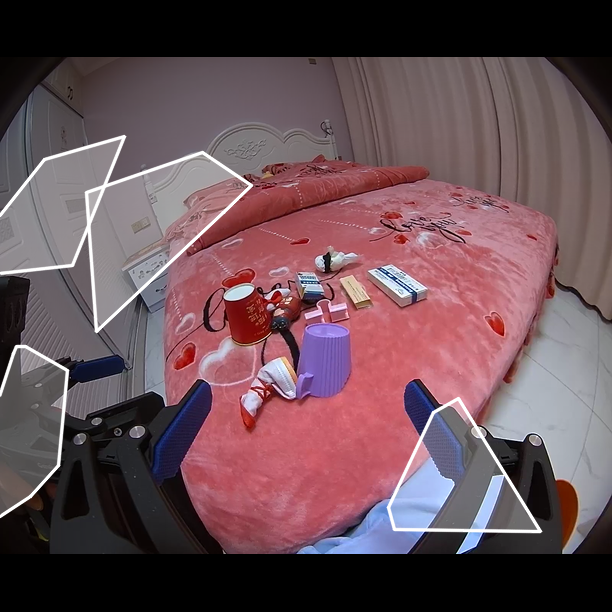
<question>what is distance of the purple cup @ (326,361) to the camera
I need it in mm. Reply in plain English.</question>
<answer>It's roughly 260 millimetres from the lens.</answer>
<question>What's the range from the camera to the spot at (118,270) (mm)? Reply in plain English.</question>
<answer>That's 1348 millimetres.</answer>
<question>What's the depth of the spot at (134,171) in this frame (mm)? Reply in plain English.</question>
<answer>Looks like 1284 millimetres.</answer>
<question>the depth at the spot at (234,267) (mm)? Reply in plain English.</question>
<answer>It's roughly 623 millimetres from the lens.</answer>
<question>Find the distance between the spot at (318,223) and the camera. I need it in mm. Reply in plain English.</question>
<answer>Its depth is about 820 millimetres.</answer>
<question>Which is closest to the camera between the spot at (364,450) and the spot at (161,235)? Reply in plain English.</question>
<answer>The spot at (364,450) is closest.</answer>
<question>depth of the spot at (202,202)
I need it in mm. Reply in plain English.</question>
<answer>Looks like 1210 millimetres.</answer>
